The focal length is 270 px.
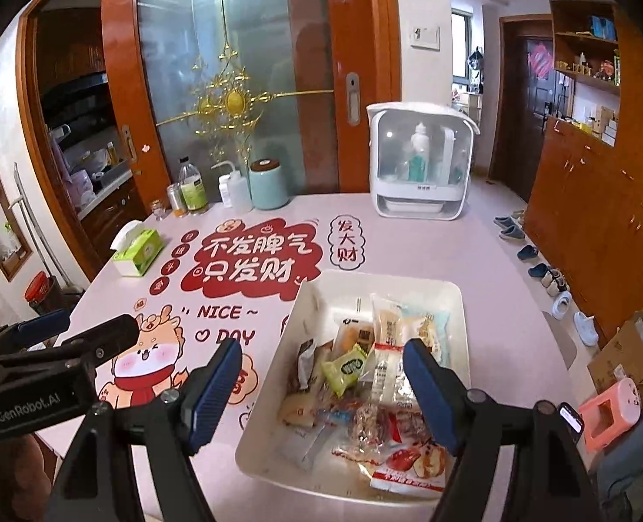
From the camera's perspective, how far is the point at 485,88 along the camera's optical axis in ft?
7.264

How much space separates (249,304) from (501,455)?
0.507 meters

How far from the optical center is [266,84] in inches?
25.61

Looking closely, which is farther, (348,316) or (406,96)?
(406,96)

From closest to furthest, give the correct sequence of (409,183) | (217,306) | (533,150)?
(217,306)
(409,183)
(533,150)

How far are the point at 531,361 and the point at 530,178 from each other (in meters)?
2.801

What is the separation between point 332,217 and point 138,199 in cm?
167.5

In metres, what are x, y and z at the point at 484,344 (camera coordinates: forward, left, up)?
(0.377, -0.280, -0.141)

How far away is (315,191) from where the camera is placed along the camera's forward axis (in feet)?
2.916

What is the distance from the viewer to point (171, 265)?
0.607m

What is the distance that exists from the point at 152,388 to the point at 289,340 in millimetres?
267

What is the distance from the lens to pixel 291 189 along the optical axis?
2.907 feet

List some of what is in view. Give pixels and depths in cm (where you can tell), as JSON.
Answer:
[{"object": "green packet", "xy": [348, 369], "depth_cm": 31.0}, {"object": "pink stool", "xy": [608, 410]}, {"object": "tray", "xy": [378, 278], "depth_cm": 40.4}]

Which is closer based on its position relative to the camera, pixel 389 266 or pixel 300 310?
pixel 300 310

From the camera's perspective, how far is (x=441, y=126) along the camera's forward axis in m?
0.541

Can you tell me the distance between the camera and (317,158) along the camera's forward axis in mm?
810

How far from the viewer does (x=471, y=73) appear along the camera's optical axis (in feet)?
7.423

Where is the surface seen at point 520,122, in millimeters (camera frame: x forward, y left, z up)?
(2068, -2238, 1591)
